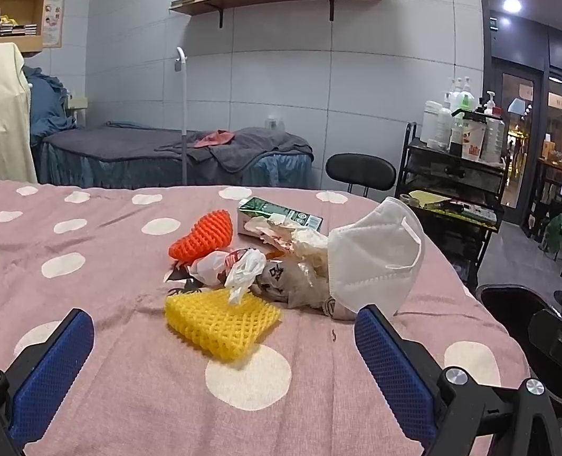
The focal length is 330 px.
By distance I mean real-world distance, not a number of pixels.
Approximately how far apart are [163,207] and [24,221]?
0.31 metres

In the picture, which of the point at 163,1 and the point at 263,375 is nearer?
the point at 263,375

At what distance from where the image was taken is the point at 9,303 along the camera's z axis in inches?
11.05

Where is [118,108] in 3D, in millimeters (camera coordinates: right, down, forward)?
(-1289, -976, 2263)

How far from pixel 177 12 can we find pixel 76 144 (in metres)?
1.11

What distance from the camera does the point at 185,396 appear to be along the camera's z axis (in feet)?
0.70

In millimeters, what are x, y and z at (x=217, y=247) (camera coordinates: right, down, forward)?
(-73, 23, 372)

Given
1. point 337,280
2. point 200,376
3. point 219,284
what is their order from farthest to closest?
point 219,284 > point 337,280 > point 200,376

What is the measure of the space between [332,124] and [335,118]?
0.03 metres

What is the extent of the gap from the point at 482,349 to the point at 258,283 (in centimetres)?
24.2

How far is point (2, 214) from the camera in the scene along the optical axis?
0.54 meters

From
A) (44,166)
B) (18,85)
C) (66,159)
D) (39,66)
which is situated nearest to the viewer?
(18,85)

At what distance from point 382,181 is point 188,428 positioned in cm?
121.4

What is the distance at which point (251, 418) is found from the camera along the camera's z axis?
197 millimetres

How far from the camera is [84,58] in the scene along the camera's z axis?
2325mm

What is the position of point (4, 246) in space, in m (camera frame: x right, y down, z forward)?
(-0.462, 0.037, 0.401)

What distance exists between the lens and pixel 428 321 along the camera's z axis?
310 millimetres

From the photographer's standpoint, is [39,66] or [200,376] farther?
[39,66]

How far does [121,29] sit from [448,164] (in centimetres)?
252.1

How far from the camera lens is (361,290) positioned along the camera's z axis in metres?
0.32

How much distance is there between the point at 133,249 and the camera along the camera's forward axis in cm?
45.2

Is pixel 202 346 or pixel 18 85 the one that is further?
pixel 18 85

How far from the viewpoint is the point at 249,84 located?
165.9 cm
